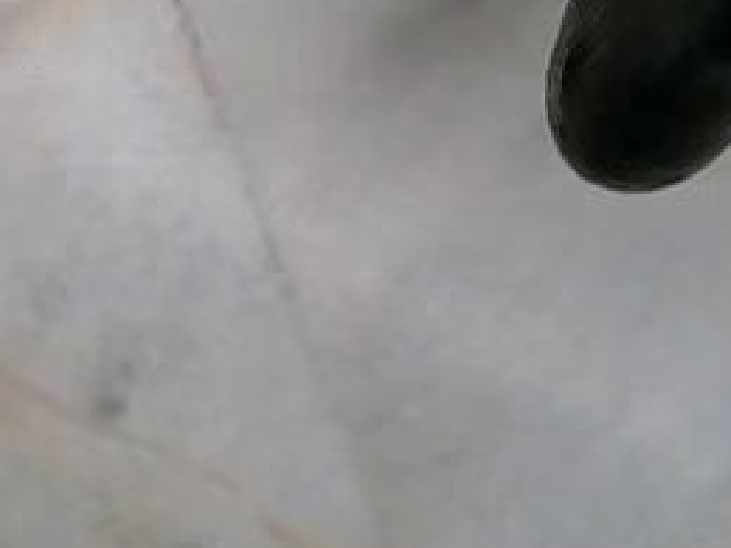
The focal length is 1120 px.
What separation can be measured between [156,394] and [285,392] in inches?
2.95

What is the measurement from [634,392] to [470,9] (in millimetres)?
237

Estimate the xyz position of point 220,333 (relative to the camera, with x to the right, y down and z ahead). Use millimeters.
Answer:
(-83, 33, 643)

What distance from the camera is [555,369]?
661 mm

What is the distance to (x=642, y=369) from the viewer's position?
66.5 cm

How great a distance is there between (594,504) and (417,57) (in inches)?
10.94

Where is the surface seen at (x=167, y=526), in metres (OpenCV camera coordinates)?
(-0.117, 0.148, 0.658)

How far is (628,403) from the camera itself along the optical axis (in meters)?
0.67

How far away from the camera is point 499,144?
64.3 cm

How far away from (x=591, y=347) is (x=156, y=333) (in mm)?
250

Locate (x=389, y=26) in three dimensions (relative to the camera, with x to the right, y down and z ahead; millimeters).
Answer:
(13, -138, 628)

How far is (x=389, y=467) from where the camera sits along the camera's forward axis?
661 mm

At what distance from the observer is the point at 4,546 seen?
65.6cm

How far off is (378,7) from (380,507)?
0.29 metres

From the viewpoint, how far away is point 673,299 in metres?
0.66

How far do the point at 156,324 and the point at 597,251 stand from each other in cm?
25.5

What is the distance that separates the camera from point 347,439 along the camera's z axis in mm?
656

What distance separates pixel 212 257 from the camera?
638 mm
